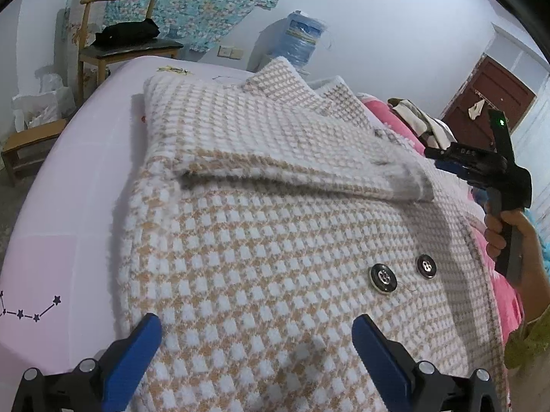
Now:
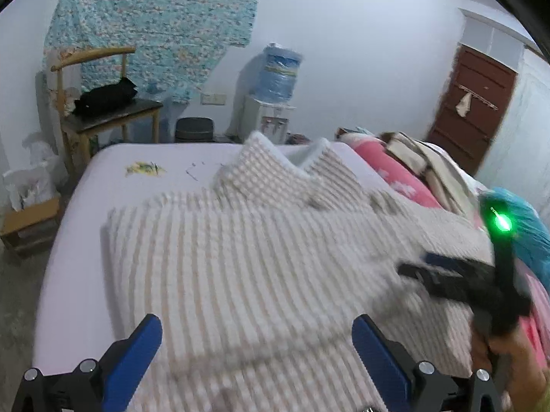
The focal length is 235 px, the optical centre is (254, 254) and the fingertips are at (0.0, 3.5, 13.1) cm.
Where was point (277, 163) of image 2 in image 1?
[296, 82]
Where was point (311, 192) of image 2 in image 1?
[323, 109]
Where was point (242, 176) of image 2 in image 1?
[266, 81]
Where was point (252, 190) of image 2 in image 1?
[274, 93]
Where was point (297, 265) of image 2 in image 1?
[313, 141]
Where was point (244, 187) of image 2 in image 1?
[267, 89]
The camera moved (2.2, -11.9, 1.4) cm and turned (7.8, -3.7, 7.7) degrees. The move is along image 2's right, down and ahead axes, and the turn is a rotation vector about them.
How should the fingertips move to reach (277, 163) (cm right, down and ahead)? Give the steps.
Same point in image 1: (296, 82)
Lens distortion: too large to triangulate
Depth by eye ≈ 33.5 cm
Right of the camera ≈ 3.5 cm
Down from the camera ≈ -13.6 cm
Offset = (right, down, depth) - fingertips = (3.5, -13.6, 33.5) - (0.0, 3.5, 13.1) = (3.5, -17.1, 20.4) cm
Is that point where the fingertips would close? no
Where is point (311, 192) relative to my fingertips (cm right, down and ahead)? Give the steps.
Same point in image 1: (323, 109)
Lens distortion: too large to triangulate
Depth by eye ≈ 32.9 cm
Right of the camera ≈ 8.3 cm
Down from the camera ≈ -9.0 cm
Offset = (right, down, depth) - fingertips = (8.3, -9.0, 32.9) - (0.0, 3.5, 13.1) = (8.3, -12.5, 19.8) cm
Is that point where the fingertips would close? no
